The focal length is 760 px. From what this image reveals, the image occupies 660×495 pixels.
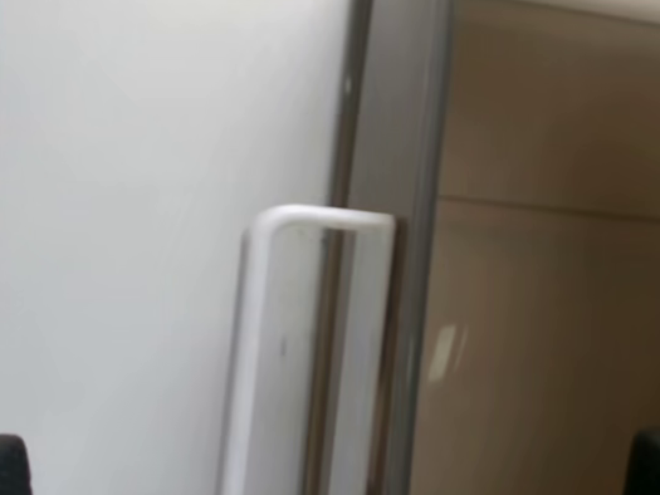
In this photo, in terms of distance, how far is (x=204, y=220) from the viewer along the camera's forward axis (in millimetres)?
247

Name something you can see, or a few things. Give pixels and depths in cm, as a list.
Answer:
- white drawer handle (296, 367): 25.3 cm

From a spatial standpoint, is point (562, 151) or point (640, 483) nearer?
point (640, 483)

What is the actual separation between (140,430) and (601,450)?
169mm

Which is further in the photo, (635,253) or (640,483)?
(635,253)

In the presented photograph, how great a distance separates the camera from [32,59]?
233 mm

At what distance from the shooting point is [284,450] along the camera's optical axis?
254mm

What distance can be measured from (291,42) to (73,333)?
117mm

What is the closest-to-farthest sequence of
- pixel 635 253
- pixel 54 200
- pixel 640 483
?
pixel 640 483
pixel 54 200
pixel 635 253

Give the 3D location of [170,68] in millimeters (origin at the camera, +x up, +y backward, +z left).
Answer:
(57, -242, 50)

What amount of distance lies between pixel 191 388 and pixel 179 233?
0.05 meters

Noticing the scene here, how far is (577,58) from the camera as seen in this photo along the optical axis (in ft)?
0.92

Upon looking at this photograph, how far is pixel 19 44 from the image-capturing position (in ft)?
0.76

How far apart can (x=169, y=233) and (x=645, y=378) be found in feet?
0.61

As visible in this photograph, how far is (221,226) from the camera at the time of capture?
24.8 cm

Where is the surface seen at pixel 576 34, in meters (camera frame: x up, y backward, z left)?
(0.076, -0.280, -0.088)

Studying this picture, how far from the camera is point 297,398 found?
0.25 m

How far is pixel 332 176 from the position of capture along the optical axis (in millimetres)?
255
